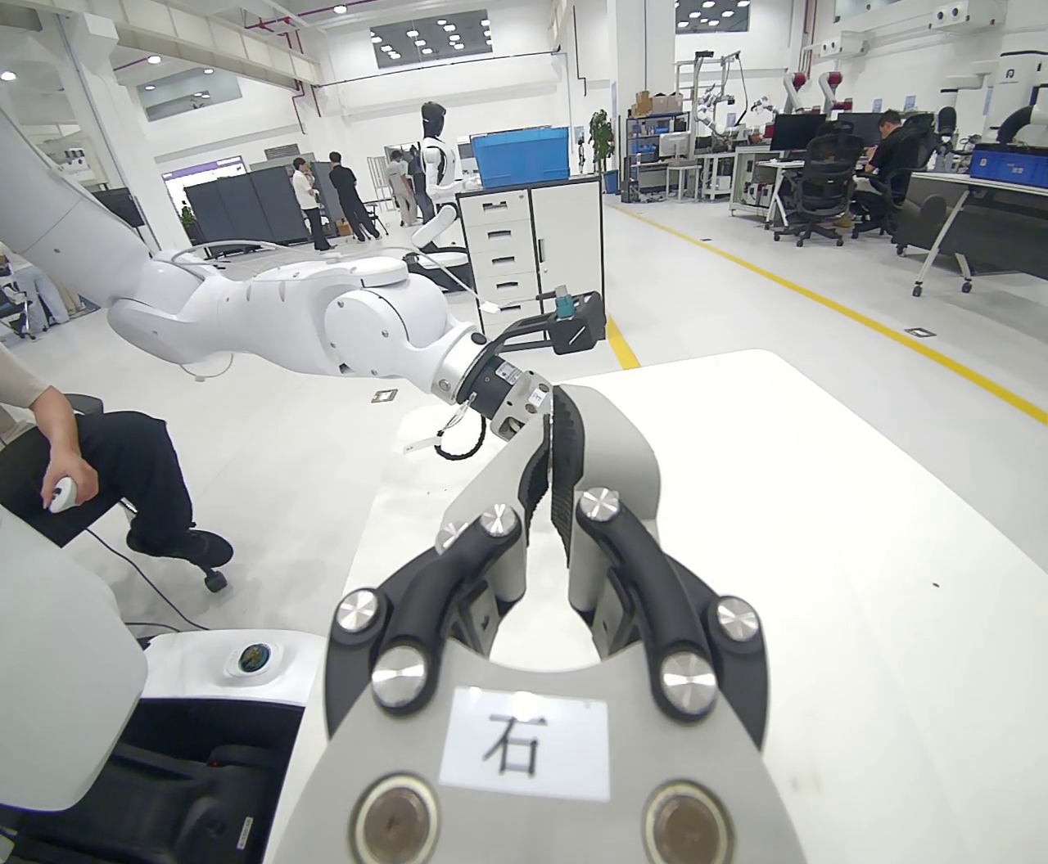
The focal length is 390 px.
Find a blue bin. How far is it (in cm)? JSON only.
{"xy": [521, 157], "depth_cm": 205.1}
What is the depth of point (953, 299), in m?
2.44
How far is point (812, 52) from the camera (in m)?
5.32
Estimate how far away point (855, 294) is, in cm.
268.7
